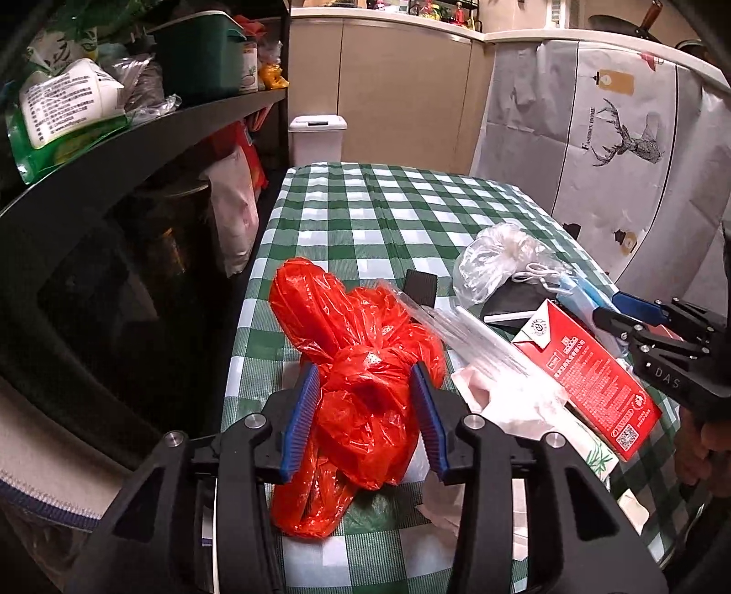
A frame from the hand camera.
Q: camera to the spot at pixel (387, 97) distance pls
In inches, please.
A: 37.1 inches
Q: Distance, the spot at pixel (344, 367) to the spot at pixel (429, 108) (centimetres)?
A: 124.5 centimetres
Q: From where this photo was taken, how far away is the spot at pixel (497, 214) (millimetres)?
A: 398 millimetres
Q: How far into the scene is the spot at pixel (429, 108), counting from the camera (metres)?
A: 0.991 metres
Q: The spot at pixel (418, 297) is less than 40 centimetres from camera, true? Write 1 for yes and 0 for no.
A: 1
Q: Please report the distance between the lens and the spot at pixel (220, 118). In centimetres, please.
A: 26.6 centimetres
